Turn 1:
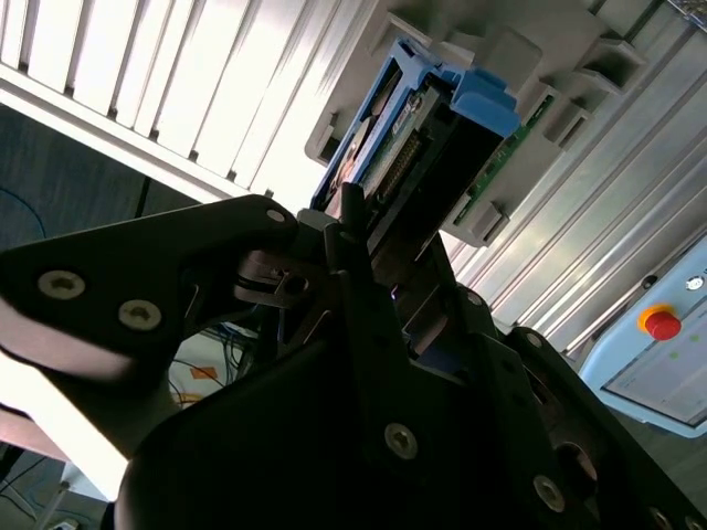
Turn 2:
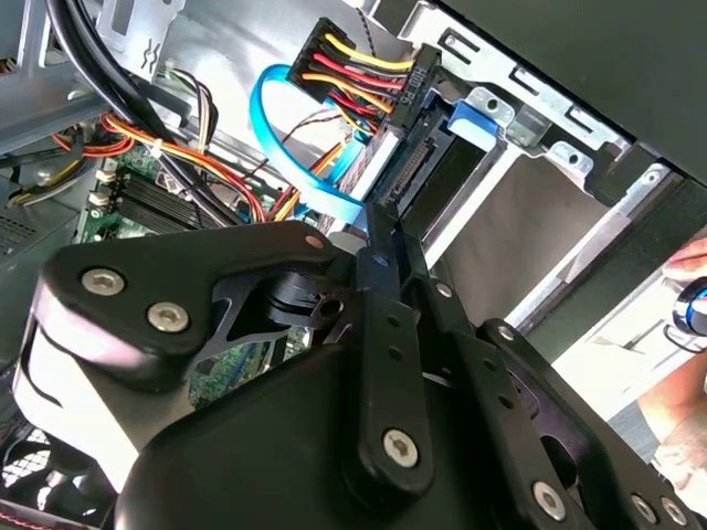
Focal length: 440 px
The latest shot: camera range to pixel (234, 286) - 0.092 m
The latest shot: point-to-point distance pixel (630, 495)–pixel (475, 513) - 0.033 m
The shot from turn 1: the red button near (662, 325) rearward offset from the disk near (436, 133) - 0.304 m
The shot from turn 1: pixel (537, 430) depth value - 0.082 m
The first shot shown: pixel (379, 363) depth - 0.080 m
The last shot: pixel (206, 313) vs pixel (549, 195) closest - pixel (206, 313)
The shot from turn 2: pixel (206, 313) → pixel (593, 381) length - 0.439 m
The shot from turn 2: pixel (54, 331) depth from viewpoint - 0.068 m
